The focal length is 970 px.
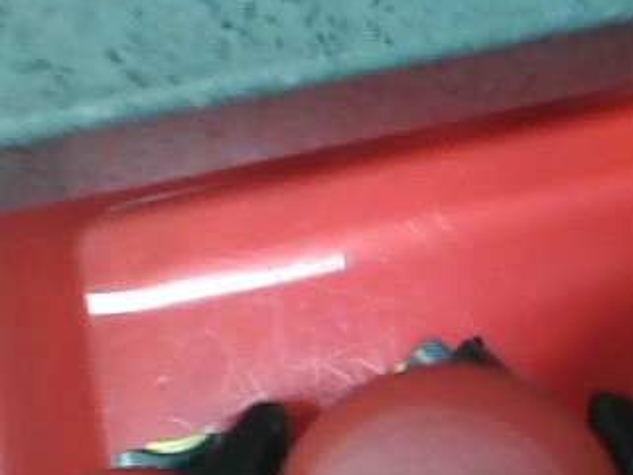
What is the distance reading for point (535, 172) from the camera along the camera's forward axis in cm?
22.6

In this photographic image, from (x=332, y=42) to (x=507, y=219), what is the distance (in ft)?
0.315

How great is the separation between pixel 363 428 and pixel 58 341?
0.150 metres

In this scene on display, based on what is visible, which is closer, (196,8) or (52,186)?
(196,8)

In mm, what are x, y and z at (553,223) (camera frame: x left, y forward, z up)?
(-56, 225, 3)

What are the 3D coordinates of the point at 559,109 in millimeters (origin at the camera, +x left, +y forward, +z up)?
(-57, 225, 30)

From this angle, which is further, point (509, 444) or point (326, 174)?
point (326, 174)

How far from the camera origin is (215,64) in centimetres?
14.5

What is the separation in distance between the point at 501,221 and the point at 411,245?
2.2 cm

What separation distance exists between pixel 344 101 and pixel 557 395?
0.099 meters

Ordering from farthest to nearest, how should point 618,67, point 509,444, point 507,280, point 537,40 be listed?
point 507,280
point 618,67
point 537,40
point 509,444

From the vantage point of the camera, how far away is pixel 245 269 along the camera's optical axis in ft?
0.759

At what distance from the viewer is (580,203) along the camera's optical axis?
0.224m

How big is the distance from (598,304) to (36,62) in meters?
0.134

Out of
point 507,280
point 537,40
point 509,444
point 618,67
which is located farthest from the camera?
point 507,280

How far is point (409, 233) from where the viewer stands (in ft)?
0.748

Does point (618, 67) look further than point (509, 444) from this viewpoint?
Yes

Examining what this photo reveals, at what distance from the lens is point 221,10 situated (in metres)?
0.147

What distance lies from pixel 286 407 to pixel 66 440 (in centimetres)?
4.7

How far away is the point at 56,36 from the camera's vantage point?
0.149m

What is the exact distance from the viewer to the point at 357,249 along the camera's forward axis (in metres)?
0.229

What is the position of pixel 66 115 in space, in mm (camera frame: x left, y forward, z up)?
(36, 147, 18)

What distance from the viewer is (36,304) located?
224 millimetres
